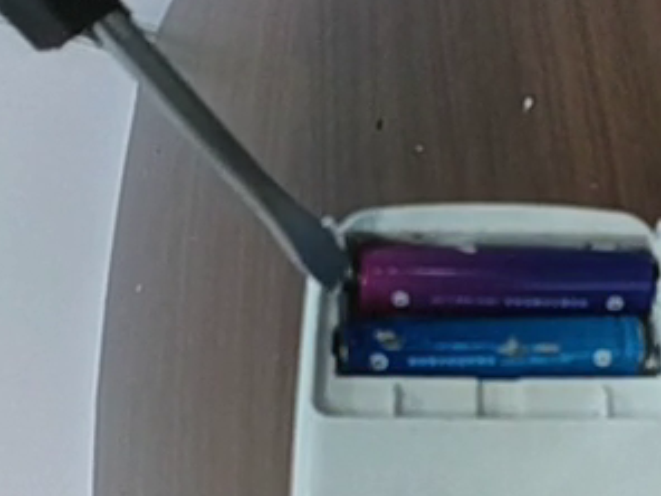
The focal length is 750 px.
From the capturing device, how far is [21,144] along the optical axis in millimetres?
722

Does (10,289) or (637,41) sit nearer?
(637,41)

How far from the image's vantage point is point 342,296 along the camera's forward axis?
10.5 centimetres

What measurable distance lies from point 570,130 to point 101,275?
2.048 feet

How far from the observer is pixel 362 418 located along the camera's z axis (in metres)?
0.094

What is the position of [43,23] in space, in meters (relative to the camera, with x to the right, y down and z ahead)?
(-0.028, -0.021, 0.066)

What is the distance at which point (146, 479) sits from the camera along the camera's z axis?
0.404 metres

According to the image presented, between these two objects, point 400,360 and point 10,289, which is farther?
point 10,289

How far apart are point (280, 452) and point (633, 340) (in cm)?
15.7

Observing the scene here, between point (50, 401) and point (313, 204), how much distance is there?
1.571 ft

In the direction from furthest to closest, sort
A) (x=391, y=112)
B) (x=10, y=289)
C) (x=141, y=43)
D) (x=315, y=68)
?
(x=10, y=289), (x=315, y=68), (x=391, y=112), (x=141, y=43)

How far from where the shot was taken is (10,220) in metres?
0.685

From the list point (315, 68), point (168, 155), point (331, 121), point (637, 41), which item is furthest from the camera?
point (168, 155)

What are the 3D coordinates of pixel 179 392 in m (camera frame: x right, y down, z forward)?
(-0.075, 0.069, 0.362)

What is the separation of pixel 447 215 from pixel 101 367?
0.568 meters

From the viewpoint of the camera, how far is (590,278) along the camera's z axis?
0.324ft

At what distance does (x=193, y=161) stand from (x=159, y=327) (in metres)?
0.096

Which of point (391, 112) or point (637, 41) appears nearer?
point (637, 41)

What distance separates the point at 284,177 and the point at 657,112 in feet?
0.579

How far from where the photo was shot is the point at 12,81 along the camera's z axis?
29.31 inches

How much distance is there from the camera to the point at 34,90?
0.752m

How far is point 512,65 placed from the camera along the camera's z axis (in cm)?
16.0

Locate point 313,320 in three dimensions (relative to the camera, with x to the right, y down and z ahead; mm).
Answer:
(-2, 10, 103)
